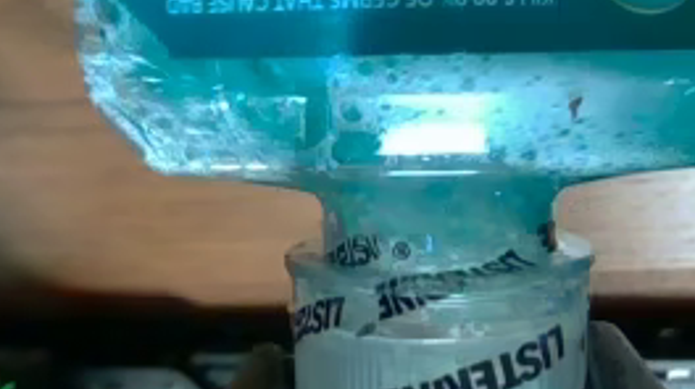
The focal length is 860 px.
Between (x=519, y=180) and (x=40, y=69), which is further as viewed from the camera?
(x=40, y=69)

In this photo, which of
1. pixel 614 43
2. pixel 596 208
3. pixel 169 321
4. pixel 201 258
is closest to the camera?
pixel 614 43

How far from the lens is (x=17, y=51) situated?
27.8 cm

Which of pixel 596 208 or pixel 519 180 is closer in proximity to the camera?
pixel 519 180

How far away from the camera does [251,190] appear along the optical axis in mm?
303

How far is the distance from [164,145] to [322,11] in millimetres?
19

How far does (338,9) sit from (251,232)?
264 mm

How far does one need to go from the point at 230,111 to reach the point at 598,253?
22.7cm

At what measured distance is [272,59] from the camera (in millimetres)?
67

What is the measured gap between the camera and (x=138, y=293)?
1.289 ft

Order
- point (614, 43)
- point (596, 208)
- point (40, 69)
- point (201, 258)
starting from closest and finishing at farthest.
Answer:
point (614, 43), point (596, 208), point (40, 69), point (201, 258)

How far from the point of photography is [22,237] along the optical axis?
381mm

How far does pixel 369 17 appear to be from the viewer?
65 mm

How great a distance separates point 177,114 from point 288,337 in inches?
11.88

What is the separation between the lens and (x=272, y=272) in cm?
34.6

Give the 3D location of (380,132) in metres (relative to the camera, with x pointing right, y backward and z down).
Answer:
(0.003, -0.069, -0.005)

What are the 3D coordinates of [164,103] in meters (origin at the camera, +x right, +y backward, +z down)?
(-0.015, -0.071, -0.008)

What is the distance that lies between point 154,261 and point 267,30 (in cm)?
31.0

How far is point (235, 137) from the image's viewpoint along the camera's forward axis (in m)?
0.07

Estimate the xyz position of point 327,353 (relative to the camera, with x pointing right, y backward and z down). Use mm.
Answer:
(-2, -77, 14)

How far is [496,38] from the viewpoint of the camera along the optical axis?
0.212ft

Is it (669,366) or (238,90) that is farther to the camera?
(669,366)
